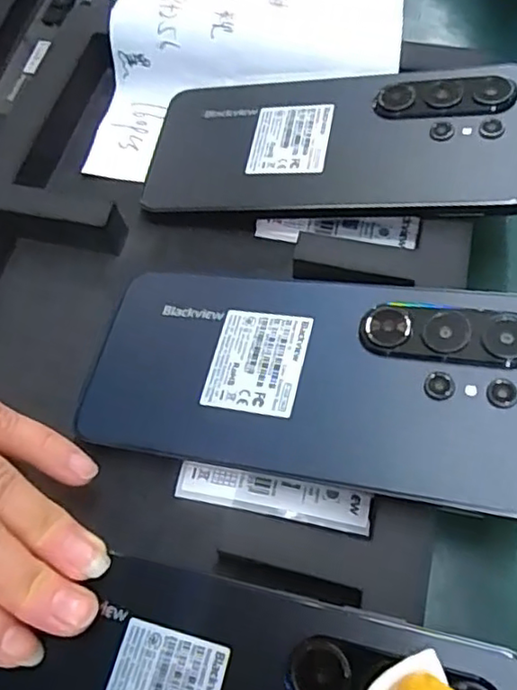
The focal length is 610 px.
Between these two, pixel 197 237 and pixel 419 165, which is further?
pixel 197 237

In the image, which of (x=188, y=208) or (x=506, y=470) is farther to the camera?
(x=188, y=208)

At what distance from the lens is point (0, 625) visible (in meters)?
0.195

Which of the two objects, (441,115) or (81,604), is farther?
(441,115)

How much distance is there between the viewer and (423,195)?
24.2 centimetres

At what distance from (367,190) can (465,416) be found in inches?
4.05

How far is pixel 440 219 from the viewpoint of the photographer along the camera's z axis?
0.800ft

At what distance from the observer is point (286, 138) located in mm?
274

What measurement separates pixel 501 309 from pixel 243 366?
94 mm

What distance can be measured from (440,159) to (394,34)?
104 mm

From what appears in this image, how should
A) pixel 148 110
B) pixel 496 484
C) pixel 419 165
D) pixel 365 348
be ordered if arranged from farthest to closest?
1. pixel 148 110
2. pixel 419 165
3. pixel 365 348
4. pixel 496 484

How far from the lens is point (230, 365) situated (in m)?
0.231

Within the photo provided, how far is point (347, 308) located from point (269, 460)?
63mm

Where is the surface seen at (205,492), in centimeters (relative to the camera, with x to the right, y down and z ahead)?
(-2.0, 5.5, 23.1)

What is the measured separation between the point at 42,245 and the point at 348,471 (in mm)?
178

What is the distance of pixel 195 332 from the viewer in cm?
24.5

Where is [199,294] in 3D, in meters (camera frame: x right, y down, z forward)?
(-0.024, -0.021, 0.249)

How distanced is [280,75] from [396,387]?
17.6 centimetres

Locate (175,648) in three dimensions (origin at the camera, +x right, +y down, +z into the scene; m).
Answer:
(-0.025, 0.092, 0.191)

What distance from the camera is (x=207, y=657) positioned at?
18.8 centimetres

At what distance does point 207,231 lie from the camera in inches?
11.03

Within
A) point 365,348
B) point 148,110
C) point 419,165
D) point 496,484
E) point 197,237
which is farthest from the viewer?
point 148,110

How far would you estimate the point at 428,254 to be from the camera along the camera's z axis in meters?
0.241
